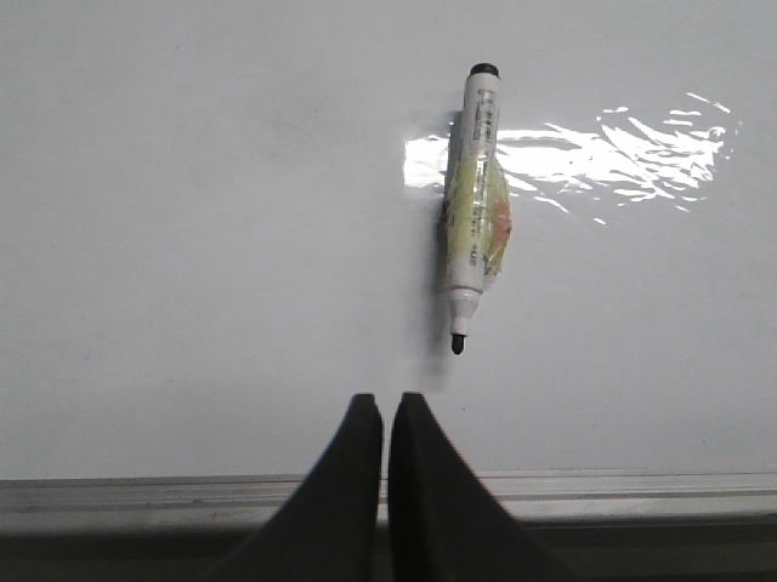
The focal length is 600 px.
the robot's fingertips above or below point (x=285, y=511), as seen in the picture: above
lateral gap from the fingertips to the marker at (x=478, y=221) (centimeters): right 3.9
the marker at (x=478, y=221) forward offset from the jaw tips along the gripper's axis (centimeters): 14.0
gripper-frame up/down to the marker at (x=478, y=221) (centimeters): up 0.3
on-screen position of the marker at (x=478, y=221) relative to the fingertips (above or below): above
